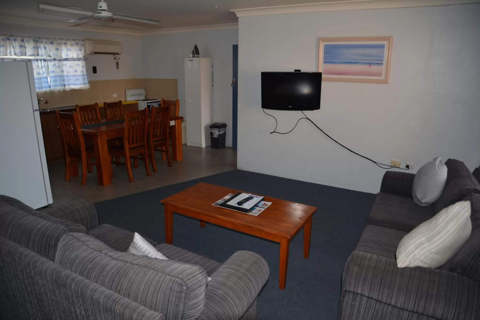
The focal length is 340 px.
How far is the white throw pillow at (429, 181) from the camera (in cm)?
269.9
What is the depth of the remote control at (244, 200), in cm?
282.6
